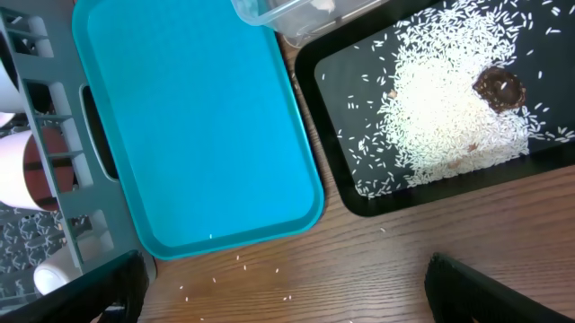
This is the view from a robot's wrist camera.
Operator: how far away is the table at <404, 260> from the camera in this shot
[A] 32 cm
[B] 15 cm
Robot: [A]
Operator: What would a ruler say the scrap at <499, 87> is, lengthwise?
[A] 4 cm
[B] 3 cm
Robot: [A]
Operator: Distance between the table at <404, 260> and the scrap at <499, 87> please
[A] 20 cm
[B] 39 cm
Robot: [A]
